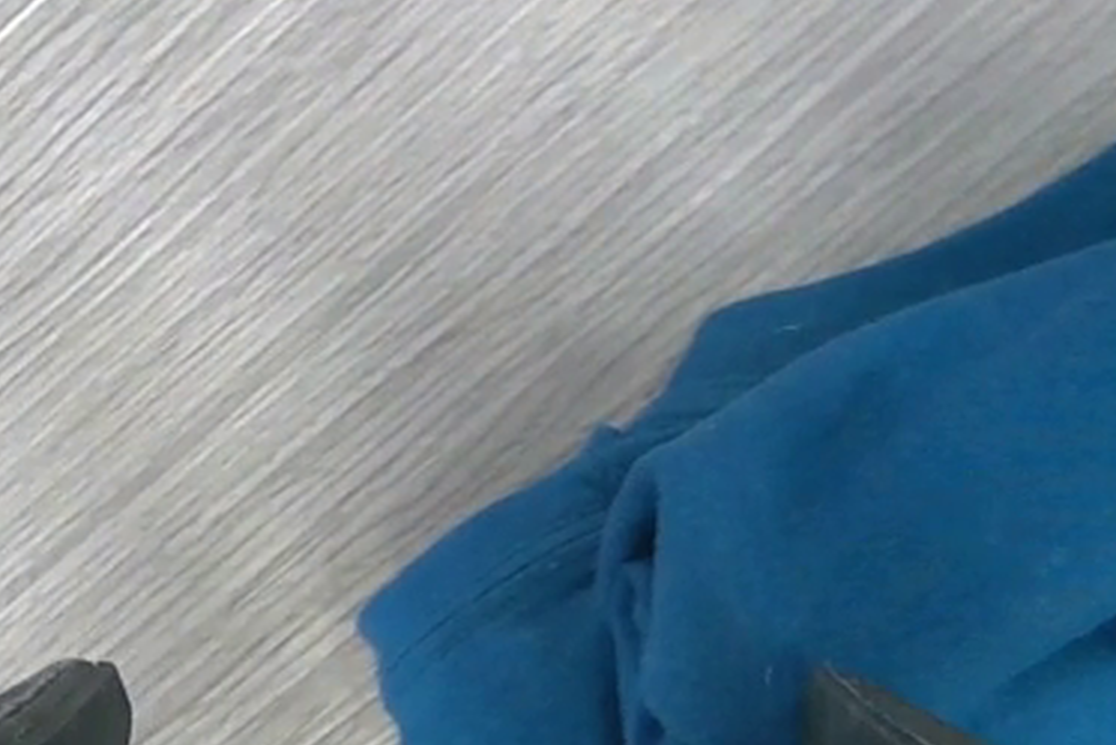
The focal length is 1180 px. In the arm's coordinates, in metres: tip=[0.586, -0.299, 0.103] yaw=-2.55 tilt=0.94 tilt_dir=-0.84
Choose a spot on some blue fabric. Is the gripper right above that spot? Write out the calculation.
Blue fabric: pixel (1078, 474)
Where the gripper would land: (508, 674)
Error right in the picture: about 0.076 m
Error up in the picture: about 0.027 m
Picture right, in the arm's axes = (cos(yaw), sin(yaw)) = (cos(-2.55), sin(-2.55)) = (-0.830, -0.558)
Picture up, in the arm's axes = (-sin(yaw), cos(yaw)) = (0.558, -0.830)
Move = error right * picture right + error up * picture up = 0.076 * (-0.830, -0.558) + 0.027 * (0.558, -0.830) = (-0.048, -0.065) m
Target = tip + move = (0.586, -0.299) + (-0.048, -0.065) = (0.538, -0.364) m
Distance to move = sqrt((-0.048)^2 + (-0.065)^2) = 0.081 m
Lined up (within 0.02 m)? 0.081 >= 0.02, so no
